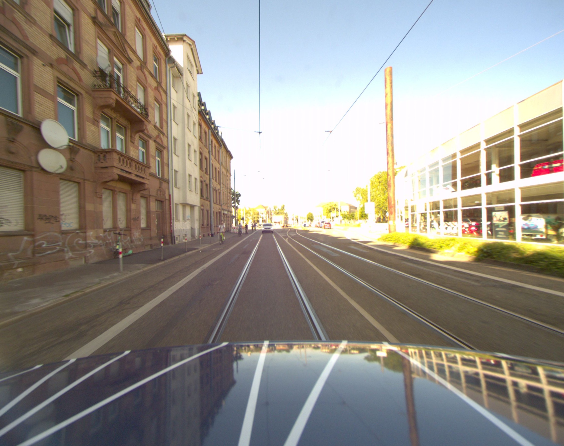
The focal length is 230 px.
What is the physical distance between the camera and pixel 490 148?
15.3m

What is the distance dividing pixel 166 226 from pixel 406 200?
26.2 m

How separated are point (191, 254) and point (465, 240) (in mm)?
13263

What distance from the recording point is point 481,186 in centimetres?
1455

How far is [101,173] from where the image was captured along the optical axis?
9.53 metres

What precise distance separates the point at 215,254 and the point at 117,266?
4847 millimetres

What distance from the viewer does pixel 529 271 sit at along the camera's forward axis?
6993 mm

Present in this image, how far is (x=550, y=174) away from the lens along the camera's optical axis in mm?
11021

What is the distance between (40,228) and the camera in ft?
23.3

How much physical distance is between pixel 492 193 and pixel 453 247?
7290 mm

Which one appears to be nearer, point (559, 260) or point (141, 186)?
point (559, 260)

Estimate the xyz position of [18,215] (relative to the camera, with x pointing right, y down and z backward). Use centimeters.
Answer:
(-827, -24, -667)

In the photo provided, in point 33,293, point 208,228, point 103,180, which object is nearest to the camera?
point 33,293

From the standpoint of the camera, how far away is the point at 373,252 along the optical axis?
38.8ft

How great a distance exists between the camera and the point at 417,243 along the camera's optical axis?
42.6ft

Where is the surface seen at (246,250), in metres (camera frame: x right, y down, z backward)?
(-2.27, 1.71, -14.28)

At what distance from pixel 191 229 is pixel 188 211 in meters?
2.57

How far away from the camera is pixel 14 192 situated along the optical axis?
6.60 m

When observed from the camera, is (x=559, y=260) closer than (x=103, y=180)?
Yes

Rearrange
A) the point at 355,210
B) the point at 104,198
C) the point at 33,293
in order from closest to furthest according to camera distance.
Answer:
the point at 33,293, the point at 104,198, the point at 355,210

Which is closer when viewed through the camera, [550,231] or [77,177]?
[77,177]

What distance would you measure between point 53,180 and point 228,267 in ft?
22.7

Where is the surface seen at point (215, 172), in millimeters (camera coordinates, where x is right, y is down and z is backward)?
(-9781, -7222, -32792)
